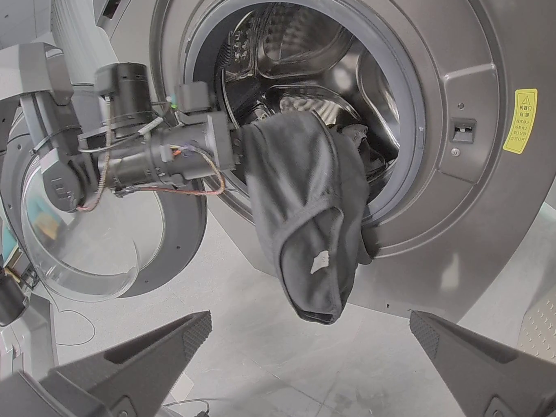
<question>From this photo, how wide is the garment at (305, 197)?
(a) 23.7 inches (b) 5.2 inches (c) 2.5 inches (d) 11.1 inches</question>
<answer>b</answer>
